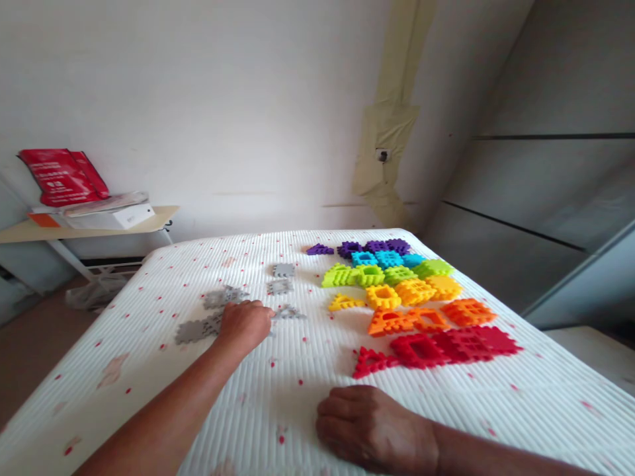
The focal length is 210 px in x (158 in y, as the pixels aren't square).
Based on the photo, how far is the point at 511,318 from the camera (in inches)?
17.20

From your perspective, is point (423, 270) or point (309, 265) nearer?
point (423, 270)

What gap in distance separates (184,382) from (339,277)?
335 mm

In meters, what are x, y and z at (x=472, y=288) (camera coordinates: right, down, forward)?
(0.335, 0.147, 0.507)

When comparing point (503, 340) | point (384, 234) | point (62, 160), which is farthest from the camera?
point (62, 160)

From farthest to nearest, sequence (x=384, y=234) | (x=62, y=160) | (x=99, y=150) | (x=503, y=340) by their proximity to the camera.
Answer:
(x=99, y=150) > (x=62, y=160) > (x=384, y=234) > (x=503, y=340)

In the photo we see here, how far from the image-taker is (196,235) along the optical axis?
4.519ft

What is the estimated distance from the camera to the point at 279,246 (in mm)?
634

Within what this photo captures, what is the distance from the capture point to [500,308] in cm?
46.1

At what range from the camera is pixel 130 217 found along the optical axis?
91.1 cm

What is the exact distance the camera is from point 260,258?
1.877 ft

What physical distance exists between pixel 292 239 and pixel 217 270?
0.261 metres

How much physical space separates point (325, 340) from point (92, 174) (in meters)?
1.496

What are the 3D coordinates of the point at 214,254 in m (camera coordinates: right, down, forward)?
(-0.309, 0.064, 0.588)

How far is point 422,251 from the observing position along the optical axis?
2.149ft

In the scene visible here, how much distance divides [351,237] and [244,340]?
502 mm

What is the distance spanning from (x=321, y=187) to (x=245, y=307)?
3.699ft

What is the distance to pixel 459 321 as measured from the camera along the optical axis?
410 mm

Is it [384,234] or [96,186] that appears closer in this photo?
[384,234]

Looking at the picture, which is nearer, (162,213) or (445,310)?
(445,310)

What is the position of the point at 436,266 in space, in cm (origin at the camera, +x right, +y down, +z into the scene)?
(25.7, 8.1, 49.5)

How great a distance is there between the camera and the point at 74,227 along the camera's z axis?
2.961 feet

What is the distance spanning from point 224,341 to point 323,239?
47.0cm
